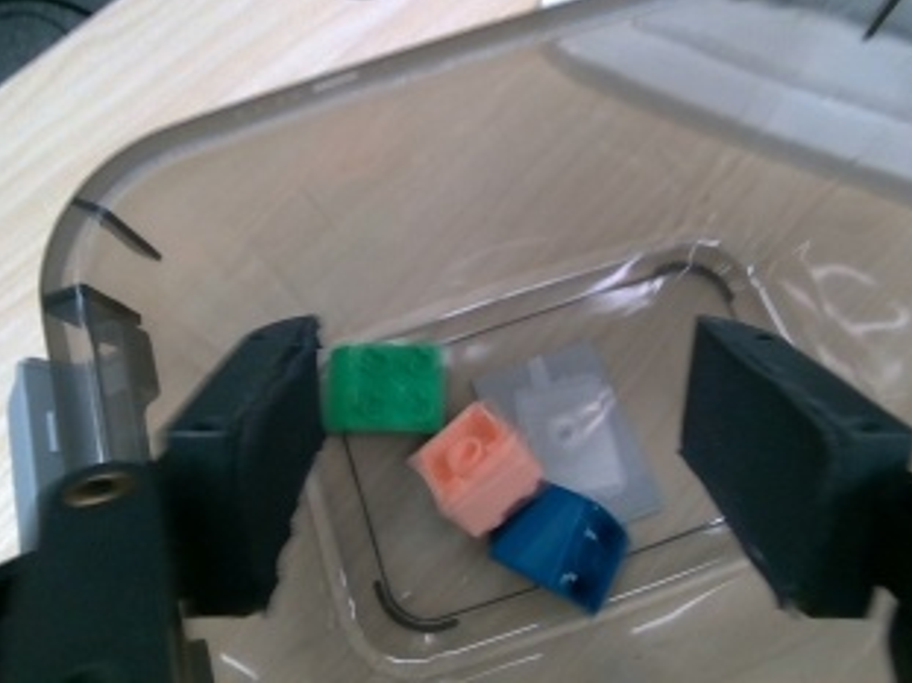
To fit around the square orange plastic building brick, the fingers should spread 1.4in.
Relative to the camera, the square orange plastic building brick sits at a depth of 8.3in.
